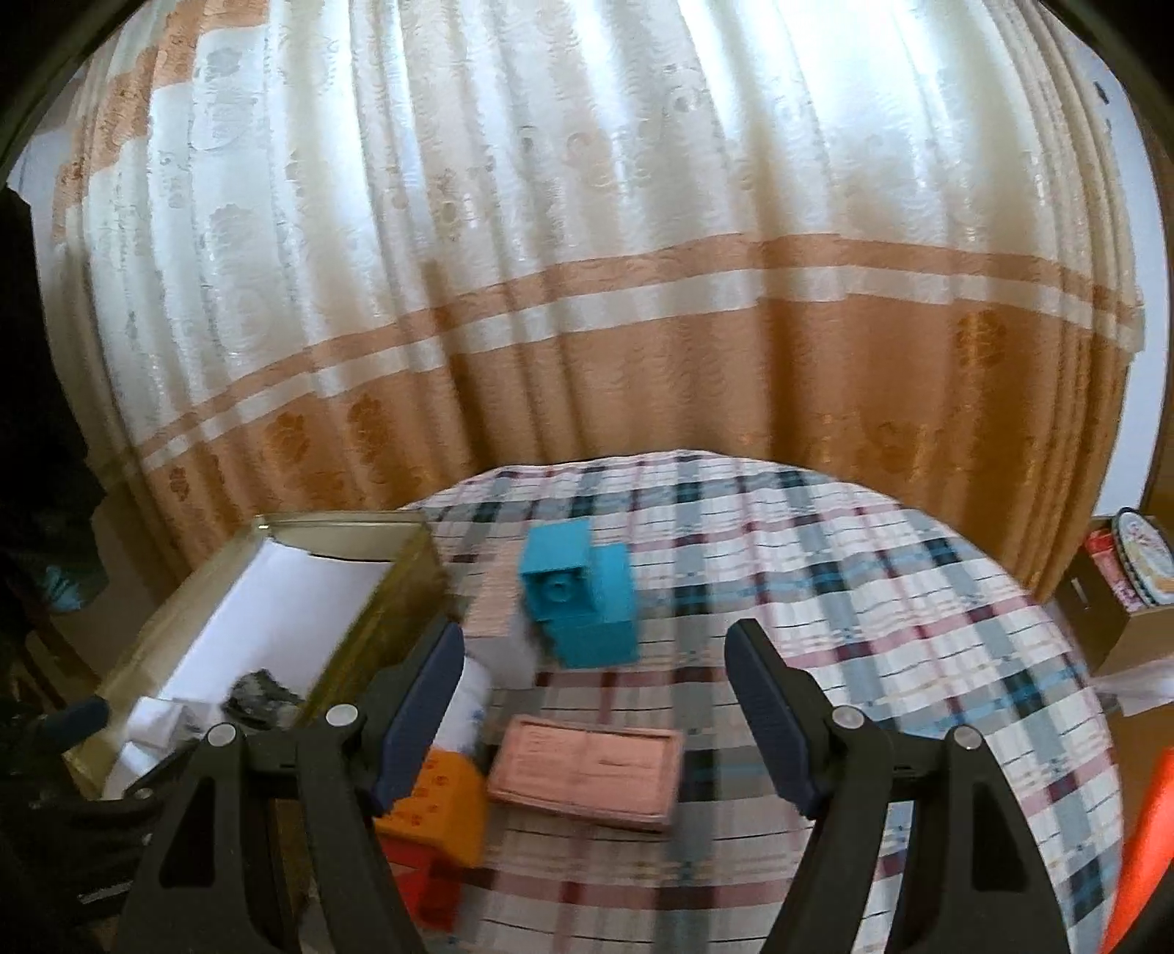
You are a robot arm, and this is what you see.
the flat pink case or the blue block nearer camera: the flat pink case
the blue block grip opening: 1.3 inches
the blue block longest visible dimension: 1.8 inches
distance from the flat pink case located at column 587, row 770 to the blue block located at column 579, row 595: 3.2 inches
